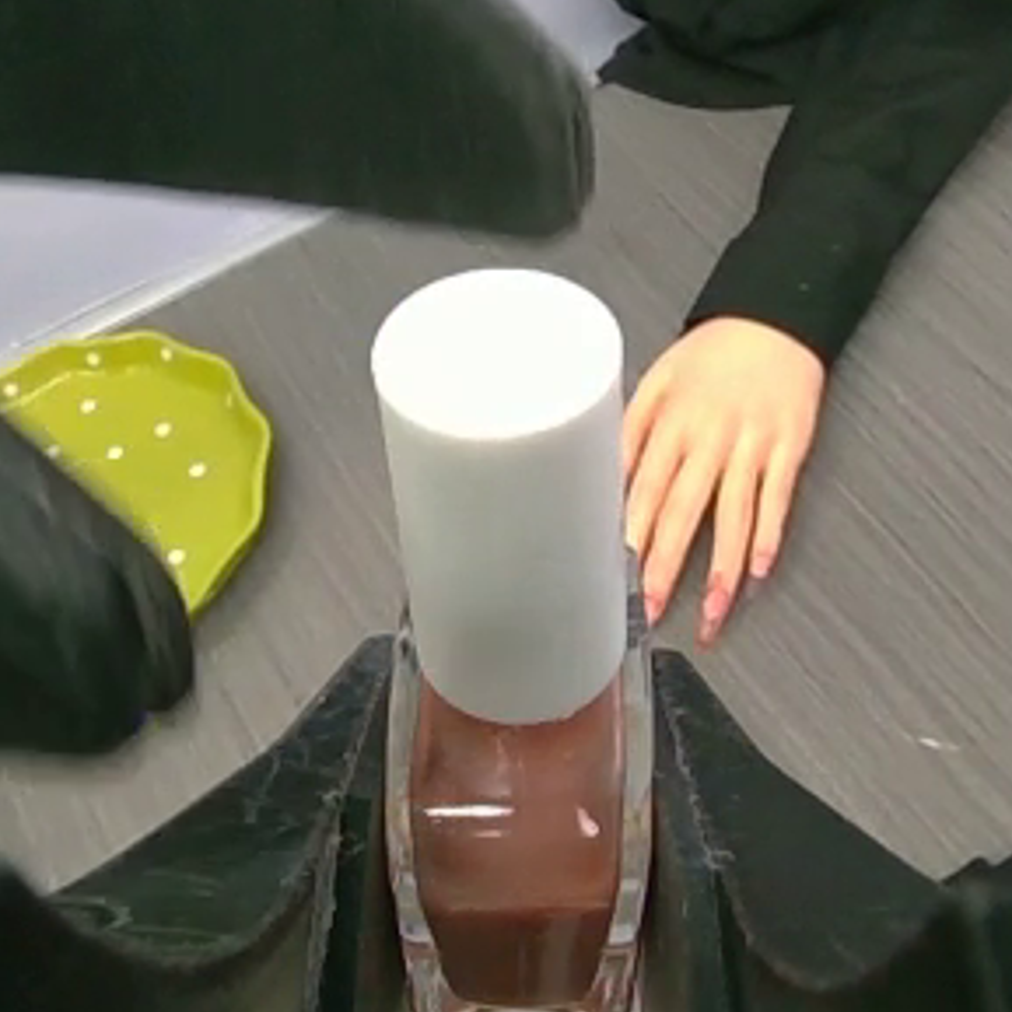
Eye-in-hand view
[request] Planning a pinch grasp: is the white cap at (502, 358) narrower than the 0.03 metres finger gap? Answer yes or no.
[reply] Yes.
